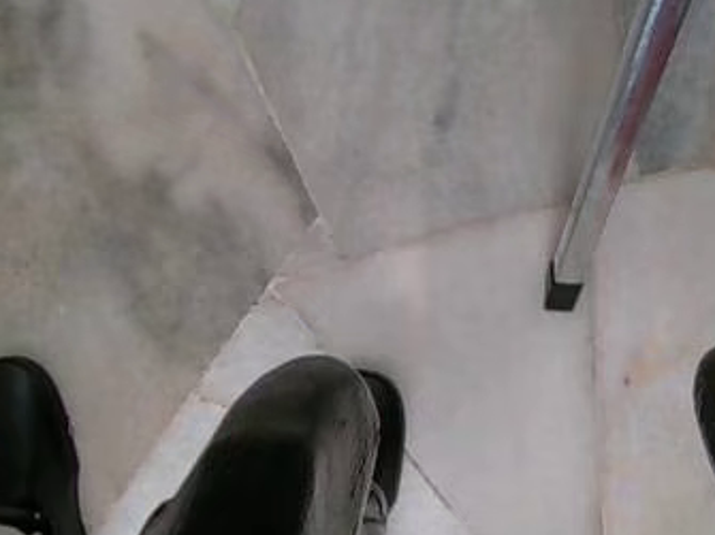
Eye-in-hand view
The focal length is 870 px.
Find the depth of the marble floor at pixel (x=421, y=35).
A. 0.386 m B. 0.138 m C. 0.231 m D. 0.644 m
D. 0.644 m

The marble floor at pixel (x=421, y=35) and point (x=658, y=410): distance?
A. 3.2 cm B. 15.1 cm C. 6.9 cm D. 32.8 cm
D. 32.8 cm

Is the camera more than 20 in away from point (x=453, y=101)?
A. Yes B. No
A. Yes

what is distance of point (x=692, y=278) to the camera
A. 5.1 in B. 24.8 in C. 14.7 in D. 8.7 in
B. 24.8 in

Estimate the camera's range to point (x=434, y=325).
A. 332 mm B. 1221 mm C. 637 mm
C. 637 mm

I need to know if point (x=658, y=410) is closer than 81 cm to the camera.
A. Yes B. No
A. Yes

